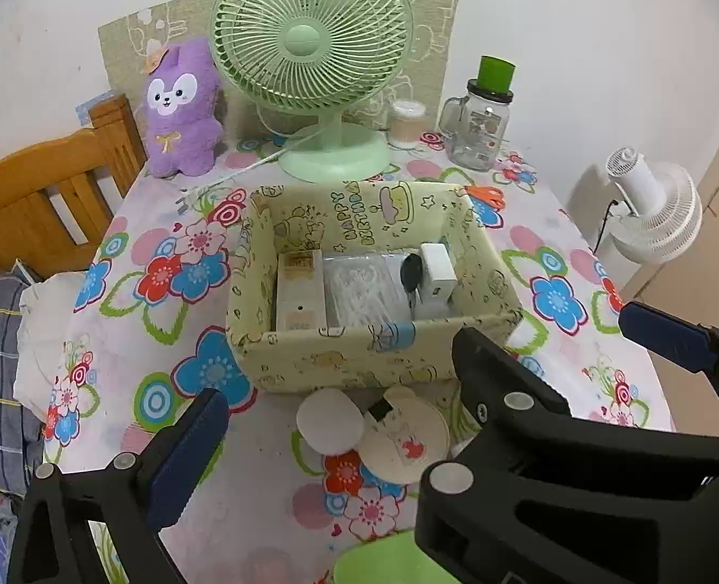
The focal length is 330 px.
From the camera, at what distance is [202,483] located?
0.698ft

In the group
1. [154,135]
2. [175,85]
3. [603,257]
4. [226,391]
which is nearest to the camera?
[226,391]

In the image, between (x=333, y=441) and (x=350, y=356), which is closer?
(x=350, y=356)

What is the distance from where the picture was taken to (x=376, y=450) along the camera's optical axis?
0.235 m

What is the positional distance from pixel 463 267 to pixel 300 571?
0.287 meters

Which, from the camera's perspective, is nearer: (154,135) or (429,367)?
(429,367)

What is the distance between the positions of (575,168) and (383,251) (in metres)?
0.679

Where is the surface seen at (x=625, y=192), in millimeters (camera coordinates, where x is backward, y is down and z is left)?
(-536, -224, -592)

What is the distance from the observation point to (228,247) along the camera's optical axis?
365 mm

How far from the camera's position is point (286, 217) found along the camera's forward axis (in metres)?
0.298

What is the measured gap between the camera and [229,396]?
0.856ft

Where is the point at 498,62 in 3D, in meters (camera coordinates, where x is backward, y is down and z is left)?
(-0.355, -0.327, -0.195)

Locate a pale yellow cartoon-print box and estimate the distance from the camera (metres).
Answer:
(360, 359), 0.210 metres

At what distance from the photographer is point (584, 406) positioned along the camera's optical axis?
261 mm

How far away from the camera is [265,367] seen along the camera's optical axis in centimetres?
21.1

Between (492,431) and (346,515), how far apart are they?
20.7cm

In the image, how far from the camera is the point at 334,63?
27.5 cm

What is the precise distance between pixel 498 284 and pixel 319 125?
1.172 feet
